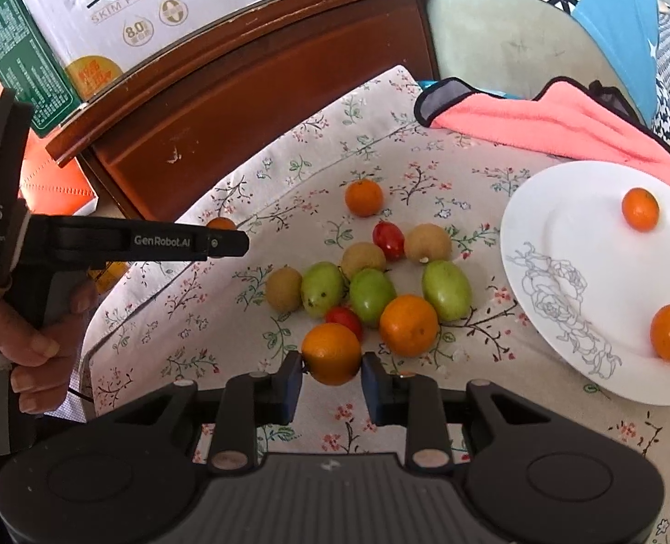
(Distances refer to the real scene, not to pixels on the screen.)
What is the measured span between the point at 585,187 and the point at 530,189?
5.3cm

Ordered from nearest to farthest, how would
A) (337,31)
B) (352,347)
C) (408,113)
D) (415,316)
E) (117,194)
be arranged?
(352,347)
(415,316)
(117,194)
(337,31)
(408,113)

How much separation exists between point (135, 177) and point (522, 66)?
1.490ft

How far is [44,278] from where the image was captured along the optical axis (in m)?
0.121

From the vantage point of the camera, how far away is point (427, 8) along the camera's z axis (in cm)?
36.2

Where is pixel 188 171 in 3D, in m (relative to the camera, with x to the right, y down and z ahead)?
(-0.148, -0.103, 0.314)

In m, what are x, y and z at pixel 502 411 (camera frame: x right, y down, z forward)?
(0.043, 0.036, 0.075)

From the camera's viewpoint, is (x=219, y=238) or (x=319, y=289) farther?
(x=319, y=289)

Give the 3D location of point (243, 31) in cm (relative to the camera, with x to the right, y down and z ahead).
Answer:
(-8.3, -22.4, 25.1)

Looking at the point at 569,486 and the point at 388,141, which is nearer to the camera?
the point at 569,486

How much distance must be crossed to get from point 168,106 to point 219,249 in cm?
19.1

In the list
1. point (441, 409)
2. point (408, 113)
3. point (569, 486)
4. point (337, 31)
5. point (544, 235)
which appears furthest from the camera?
point (408, 113)

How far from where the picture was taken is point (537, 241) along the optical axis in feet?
0.638

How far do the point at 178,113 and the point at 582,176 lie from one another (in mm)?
359

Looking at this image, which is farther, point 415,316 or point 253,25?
point 253,25

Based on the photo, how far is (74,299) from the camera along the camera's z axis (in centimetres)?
14.0

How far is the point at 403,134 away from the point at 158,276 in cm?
29.1

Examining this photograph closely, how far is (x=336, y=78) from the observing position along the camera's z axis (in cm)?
34.9

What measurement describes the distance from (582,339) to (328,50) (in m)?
0.361

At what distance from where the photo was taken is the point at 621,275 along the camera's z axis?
0.162 m

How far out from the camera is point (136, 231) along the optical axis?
12.7 cm

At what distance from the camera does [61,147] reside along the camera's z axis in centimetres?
21.2

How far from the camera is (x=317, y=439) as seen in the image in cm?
16.9
